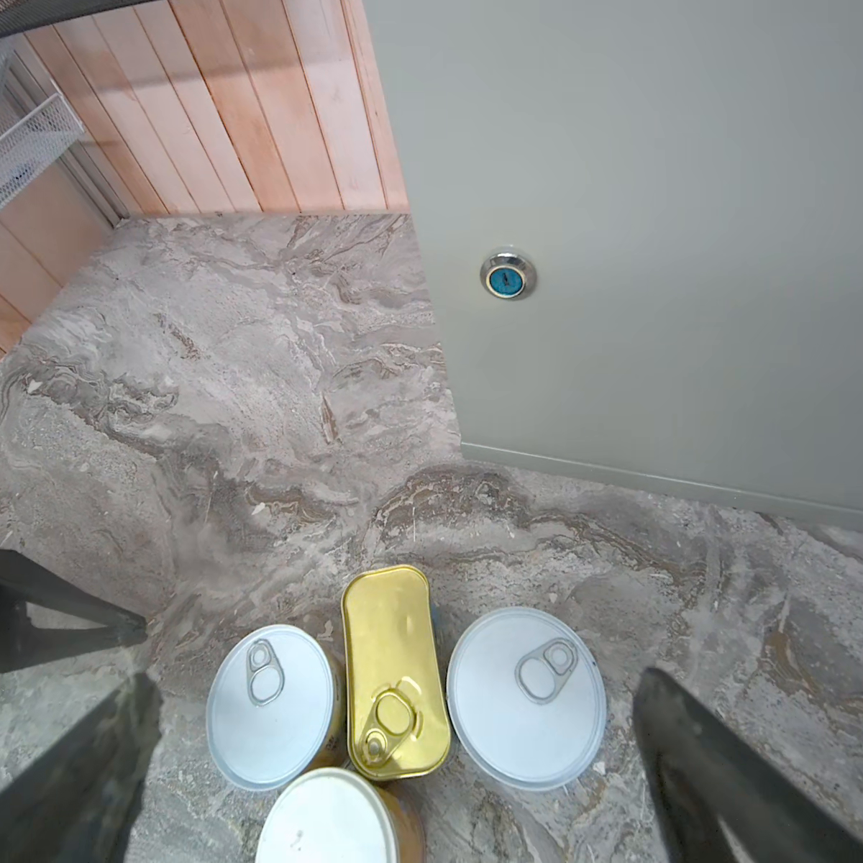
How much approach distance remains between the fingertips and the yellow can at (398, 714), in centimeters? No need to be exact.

10

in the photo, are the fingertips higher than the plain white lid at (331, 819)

yes

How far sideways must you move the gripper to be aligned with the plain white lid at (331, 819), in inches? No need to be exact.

left 1

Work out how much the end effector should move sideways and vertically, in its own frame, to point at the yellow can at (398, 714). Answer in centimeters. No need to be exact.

right 1; down 16

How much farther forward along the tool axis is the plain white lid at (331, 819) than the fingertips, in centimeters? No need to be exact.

6

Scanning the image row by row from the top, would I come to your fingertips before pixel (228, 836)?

yes

